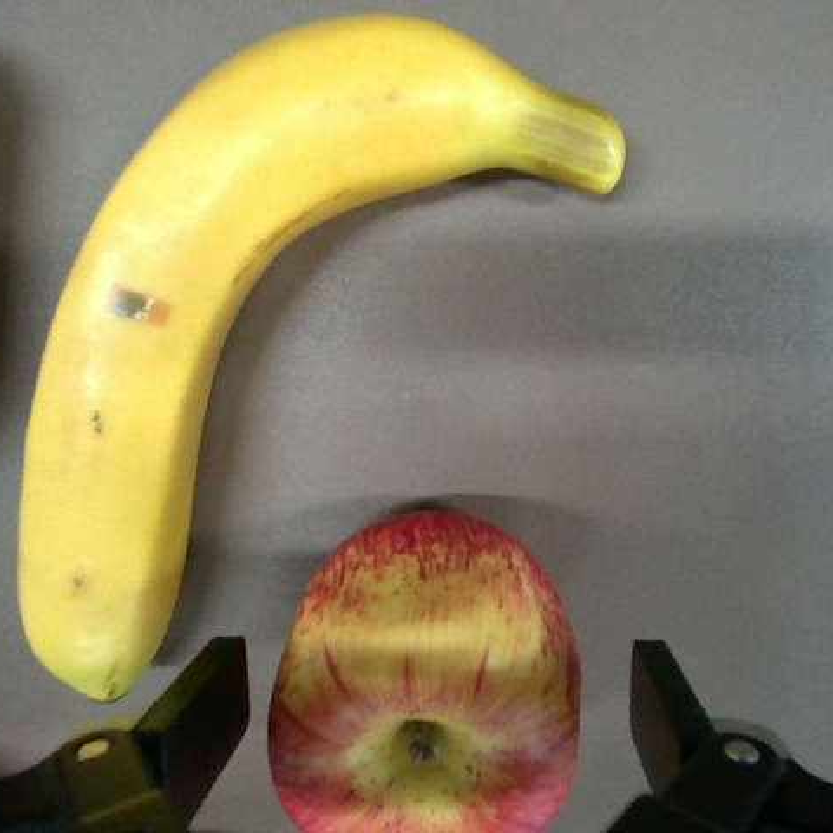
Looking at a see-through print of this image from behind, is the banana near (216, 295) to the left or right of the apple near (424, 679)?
right
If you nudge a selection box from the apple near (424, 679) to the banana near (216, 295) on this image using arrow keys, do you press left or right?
left
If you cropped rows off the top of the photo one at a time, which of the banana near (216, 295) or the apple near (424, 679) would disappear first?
the banana
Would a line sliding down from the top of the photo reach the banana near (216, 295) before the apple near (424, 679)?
yes
